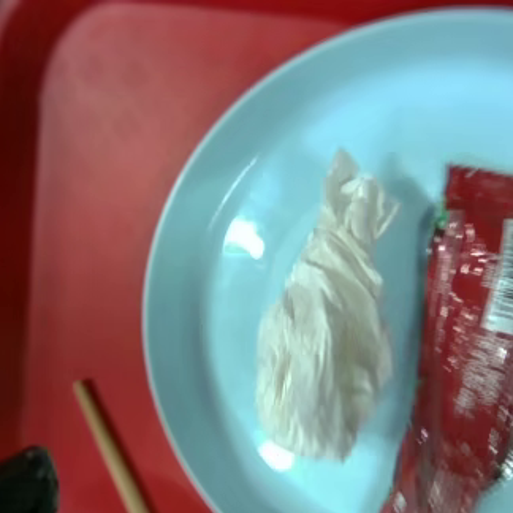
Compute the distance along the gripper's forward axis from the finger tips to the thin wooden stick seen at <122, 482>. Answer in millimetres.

Something like 87 millimetres.

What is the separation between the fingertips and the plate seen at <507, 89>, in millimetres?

My estimate: 116 millimetres.

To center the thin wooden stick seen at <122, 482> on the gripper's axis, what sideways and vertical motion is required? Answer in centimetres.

The gripper should go 7.3 centimetres to the left and 9.2 centimetres down.

